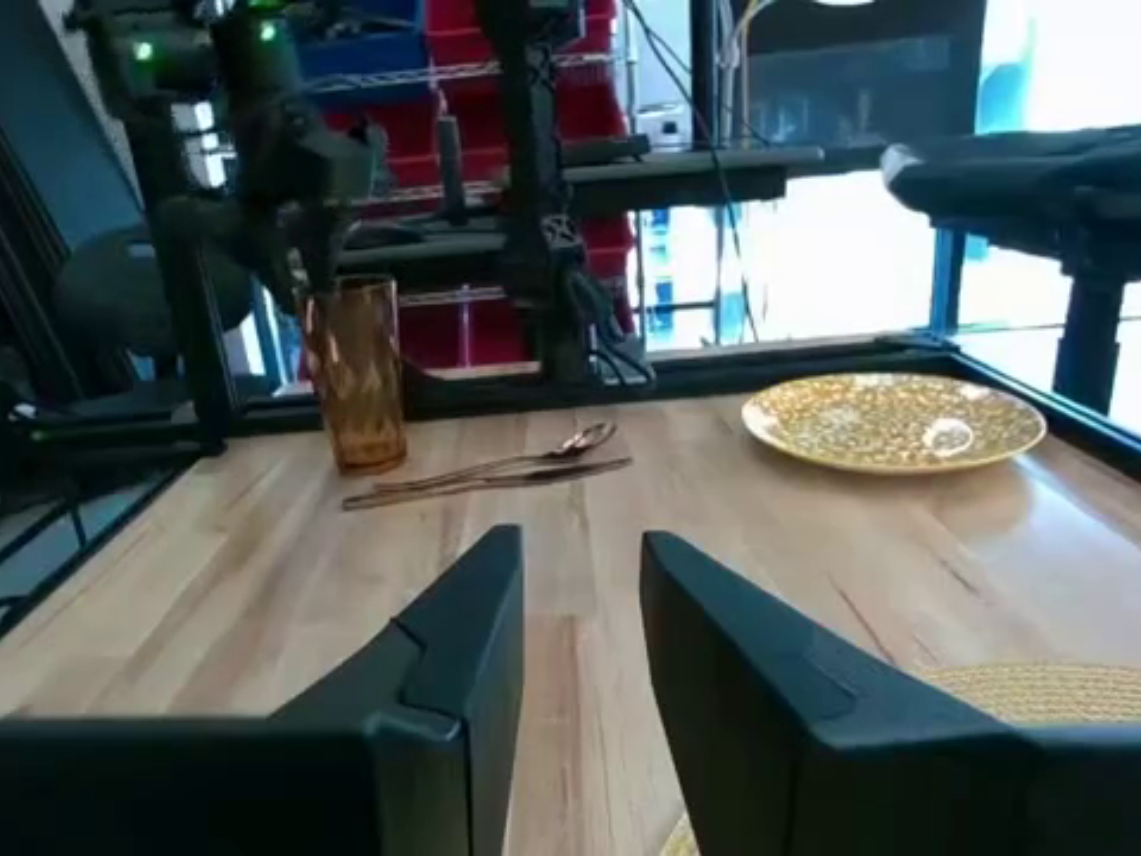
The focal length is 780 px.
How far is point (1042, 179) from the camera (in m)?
1.013
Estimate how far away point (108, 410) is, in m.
0.886
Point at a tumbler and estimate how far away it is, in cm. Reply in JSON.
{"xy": [357, 376], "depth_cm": 63.3}
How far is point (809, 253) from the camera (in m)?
2.988
